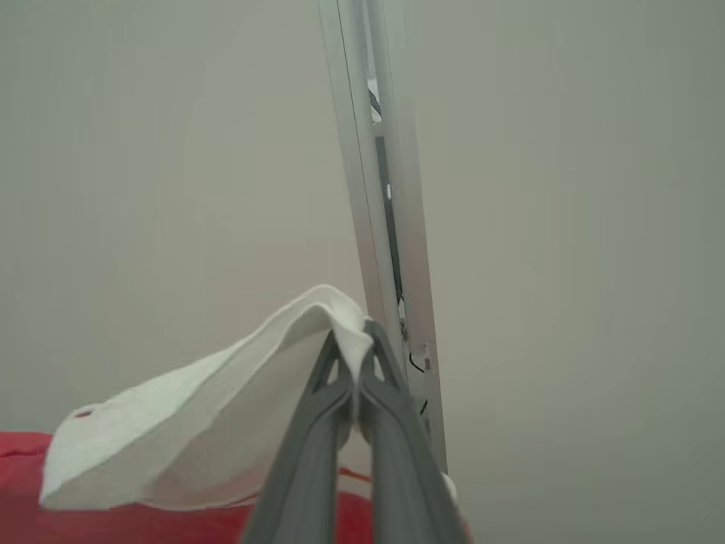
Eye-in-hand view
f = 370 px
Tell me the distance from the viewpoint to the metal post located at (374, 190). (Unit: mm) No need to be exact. About 437 millimetres.
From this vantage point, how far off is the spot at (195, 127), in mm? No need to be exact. About 440 millimetres.
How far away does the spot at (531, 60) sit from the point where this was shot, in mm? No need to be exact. About 375 millimetres.
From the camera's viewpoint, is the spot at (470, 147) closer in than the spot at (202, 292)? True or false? True.
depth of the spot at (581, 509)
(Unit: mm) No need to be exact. About 459 millimetres.
